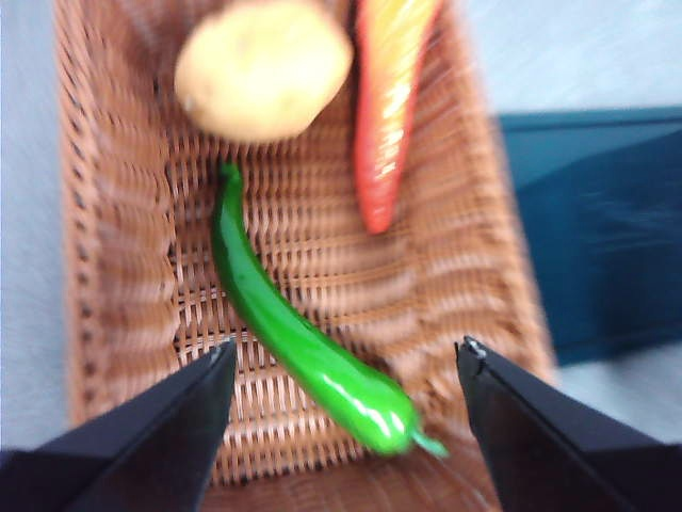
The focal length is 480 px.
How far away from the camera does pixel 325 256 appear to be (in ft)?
0.859

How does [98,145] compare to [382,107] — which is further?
[382,107]

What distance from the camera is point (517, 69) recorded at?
339mm

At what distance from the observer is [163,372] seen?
0.216 meters

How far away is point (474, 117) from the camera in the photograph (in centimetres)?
24.4

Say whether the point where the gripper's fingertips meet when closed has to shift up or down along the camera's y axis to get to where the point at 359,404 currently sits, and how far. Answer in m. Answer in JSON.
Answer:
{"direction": "down", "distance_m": 0.036}

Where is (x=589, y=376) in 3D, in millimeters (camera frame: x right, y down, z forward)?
(146, 72, 295)

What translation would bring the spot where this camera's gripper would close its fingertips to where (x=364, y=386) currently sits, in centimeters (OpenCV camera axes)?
(0.6, 2.9, 9.5)

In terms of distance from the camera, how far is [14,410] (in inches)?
8.77

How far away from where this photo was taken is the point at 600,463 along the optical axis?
0.073 meters

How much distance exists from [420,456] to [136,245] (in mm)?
168

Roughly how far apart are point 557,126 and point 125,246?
11.05 inches

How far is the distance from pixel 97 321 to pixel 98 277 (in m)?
0.017

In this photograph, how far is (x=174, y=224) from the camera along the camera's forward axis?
0.803ft

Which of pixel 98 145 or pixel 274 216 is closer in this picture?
pixel 98 145

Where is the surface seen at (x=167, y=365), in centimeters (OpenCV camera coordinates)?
(-8.2, 4.9, 22.0)

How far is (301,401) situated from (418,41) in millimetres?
191

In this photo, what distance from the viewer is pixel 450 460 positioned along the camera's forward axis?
9.32 inches

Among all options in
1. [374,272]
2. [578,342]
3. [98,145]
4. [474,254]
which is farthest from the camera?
[578,342]

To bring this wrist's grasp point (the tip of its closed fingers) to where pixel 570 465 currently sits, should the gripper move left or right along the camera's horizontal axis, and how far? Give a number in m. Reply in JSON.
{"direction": "right", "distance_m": 0.036}

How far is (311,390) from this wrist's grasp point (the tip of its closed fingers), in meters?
0.105

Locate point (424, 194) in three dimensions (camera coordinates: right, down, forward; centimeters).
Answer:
(4.2, -3.4, 26.6)

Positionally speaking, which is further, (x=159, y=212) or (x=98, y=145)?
(x=159, y=212)

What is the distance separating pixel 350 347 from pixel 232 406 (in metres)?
0.065

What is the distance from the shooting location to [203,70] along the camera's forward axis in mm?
216

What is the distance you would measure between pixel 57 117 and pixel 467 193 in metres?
0.217

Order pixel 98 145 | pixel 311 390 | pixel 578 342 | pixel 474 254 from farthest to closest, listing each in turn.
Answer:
pixel 578 342 → pixel 474 254 → pixel 311 390 → pixel 98 145
